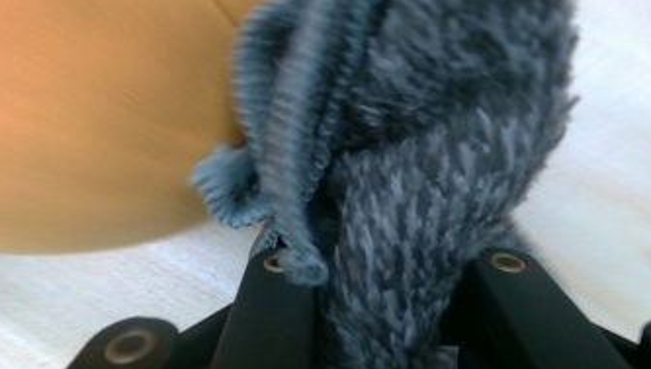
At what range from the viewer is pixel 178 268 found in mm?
123

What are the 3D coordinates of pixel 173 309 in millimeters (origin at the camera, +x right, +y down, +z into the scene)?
(-43, 35, 122)

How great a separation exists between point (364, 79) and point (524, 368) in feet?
0.156

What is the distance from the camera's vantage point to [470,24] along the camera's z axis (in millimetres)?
62

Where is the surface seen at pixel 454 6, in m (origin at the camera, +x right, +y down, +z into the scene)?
(0.019, -0.026, 0.061)

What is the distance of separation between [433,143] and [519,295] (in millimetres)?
27

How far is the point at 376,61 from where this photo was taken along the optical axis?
0.068 metres

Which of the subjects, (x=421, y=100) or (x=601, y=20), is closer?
(x=421, y=100)

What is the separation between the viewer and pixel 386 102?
0.229 feet

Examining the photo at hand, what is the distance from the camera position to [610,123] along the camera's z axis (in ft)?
0.418

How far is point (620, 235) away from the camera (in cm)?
12.5

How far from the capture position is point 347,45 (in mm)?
70

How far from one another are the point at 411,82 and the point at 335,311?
1.56 inches

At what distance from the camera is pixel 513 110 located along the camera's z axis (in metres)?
0.066

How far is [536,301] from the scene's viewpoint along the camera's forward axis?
0.208 feet

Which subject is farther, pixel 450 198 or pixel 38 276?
pixel 38 276

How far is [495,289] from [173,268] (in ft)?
0.295

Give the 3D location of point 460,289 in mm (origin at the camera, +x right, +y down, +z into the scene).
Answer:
(24, 19, 76)

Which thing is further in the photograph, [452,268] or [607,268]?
[607,268]

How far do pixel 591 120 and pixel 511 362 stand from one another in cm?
10.1

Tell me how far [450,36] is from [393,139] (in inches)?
0.74
